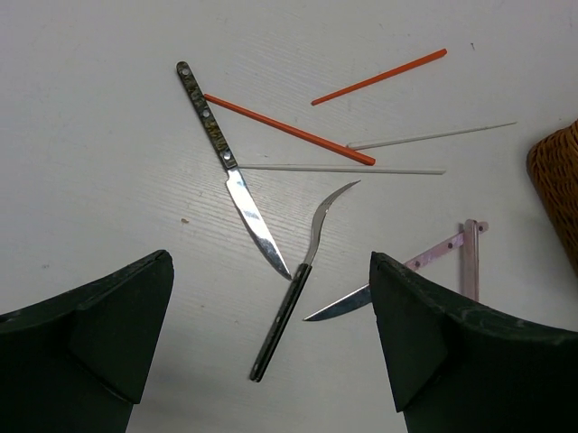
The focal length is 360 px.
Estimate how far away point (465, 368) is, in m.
0.070
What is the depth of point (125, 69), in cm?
33.5
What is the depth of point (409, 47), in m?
0.415
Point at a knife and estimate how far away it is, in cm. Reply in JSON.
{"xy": [237, 188], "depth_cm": 34.1}
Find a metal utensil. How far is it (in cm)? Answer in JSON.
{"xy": [290, 301], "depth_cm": 33.0}
